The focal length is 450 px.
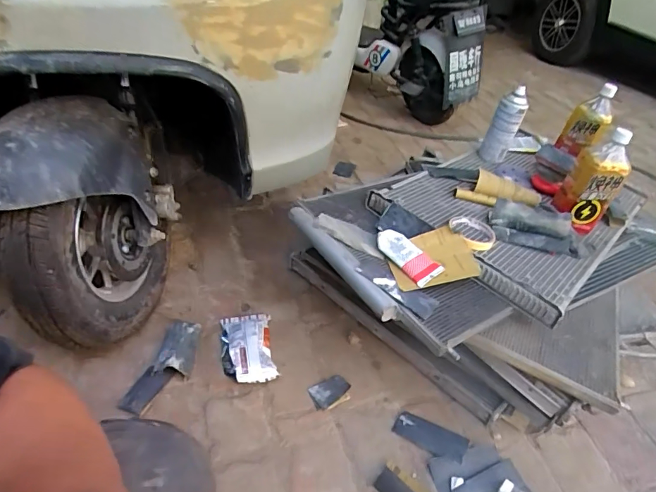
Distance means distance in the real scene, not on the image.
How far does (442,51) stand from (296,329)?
126.1 centimetres

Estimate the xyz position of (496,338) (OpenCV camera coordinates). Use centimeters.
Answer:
(28.0, 15.5, 74.6)

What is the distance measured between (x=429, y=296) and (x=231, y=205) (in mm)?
837

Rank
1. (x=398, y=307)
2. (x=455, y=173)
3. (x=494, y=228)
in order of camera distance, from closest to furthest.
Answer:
(x=398, y=307), (x=494, y=228), (x=455, y=173)

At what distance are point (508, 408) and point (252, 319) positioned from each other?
559 mm

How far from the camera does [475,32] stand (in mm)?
1656

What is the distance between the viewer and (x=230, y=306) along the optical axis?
1.065 m

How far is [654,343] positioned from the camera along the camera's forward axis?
0.828 meters

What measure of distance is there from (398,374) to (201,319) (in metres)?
0.452

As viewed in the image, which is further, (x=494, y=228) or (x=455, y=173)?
(x=455, y=173)

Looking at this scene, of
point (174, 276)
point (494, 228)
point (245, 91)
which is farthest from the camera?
point (174, 276)

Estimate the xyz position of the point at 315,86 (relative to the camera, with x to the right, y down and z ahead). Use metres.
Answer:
(-0.023, -0.291, 0.828)

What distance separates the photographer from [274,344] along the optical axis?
0.992 metres

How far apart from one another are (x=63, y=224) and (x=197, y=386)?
390 mm

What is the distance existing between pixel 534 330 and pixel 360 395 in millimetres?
360

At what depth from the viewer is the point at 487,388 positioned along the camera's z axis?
0.869 meters

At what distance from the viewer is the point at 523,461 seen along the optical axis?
83.3cm

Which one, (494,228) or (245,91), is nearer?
(245,91)

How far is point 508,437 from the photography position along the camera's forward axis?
33.93 inches

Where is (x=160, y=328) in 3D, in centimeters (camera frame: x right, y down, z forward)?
(-36.1, 17.8, 98.2)

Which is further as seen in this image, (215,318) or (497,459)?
(215,318)

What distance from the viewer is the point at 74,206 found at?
740 millimetres

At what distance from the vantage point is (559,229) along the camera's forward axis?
80.6cm
